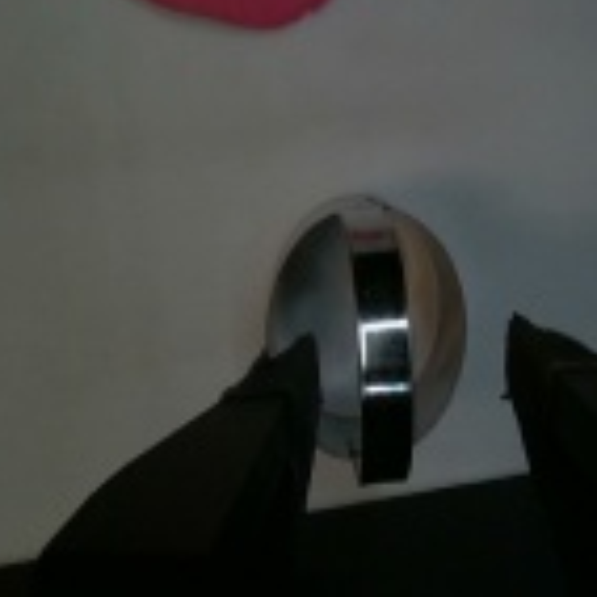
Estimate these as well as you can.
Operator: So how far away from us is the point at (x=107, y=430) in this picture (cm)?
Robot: 23.7 cm, roughly.
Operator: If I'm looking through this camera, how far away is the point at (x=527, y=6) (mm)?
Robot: It's 218 mm away.
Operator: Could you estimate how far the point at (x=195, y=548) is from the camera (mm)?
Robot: Around 77 mm.
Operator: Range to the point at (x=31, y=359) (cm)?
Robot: Roughly 23.3 cm from the viewpoint.
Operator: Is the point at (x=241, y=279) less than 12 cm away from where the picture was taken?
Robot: no
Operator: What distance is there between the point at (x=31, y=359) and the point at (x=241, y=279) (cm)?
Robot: Around 7.3 cm, point to point.
